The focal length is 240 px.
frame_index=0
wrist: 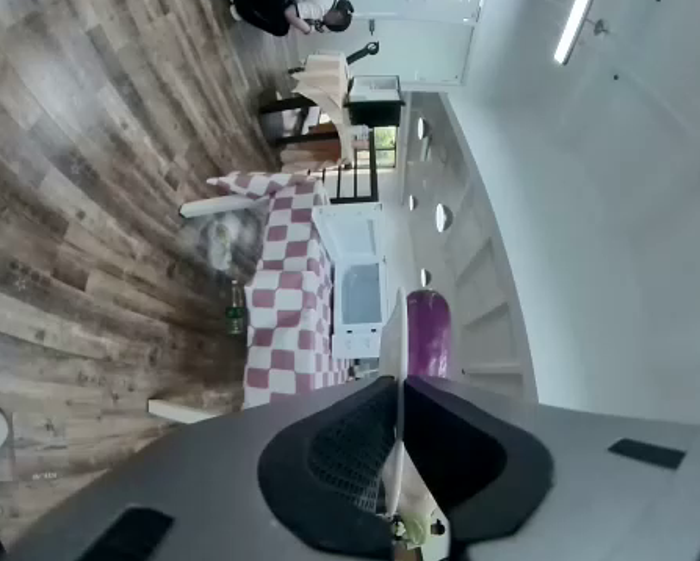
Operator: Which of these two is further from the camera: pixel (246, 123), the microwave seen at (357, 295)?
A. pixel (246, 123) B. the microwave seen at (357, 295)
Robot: A
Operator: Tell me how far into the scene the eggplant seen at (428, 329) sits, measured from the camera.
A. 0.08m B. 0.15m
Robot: B
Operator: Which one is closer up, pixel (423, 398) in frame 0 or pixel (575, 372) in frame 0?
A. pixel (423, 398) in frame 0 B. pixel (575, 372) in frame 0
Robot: A
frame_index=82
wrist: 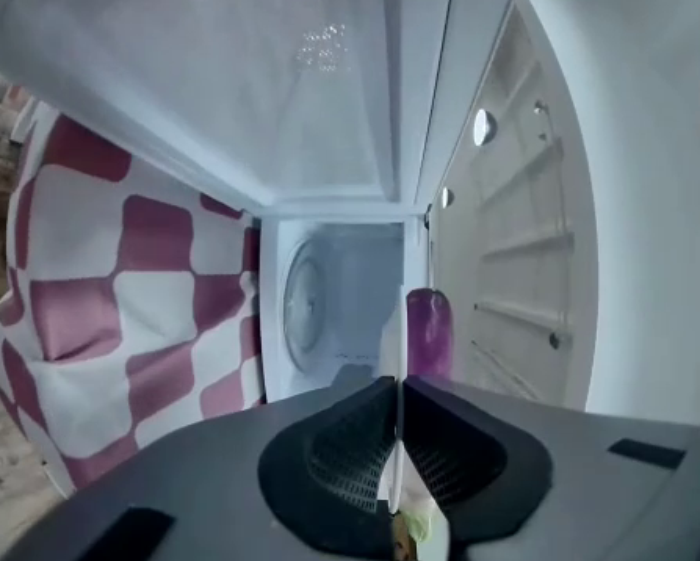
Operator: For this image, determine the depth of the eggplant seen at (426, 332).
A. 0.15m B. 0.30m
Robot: A
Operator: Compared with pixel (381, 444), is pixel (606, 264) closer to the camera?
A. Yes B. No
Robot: B
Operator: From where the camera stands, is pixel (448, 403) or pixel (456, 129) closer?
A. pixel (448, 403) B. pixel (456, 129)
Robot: A
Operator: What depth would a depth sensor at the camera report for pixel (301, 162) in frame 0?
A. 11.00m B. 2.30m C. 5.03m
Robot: B
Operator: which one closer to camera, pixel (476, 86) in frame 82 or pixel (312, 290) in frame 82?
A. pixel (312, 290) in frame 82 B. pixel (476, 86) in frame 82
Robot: B
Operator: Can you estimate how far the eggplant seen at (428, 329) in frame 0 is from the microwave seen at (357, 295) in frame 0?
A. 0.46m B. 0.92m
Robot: B
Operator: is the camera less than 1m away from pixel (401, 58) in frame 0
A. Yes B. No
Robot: B
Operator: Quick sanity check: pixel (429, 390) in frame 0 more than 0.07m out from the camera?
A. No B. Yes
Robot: B
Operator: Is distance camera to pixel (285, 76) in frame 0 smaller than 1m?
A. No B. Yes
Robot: A
